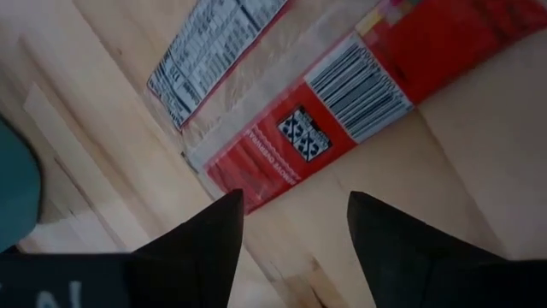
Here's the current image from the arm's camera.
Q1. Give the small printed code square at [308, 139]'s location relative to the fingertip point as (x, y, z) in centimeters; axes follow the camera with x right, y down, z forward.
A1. (0.7, -2.8, 3.5)

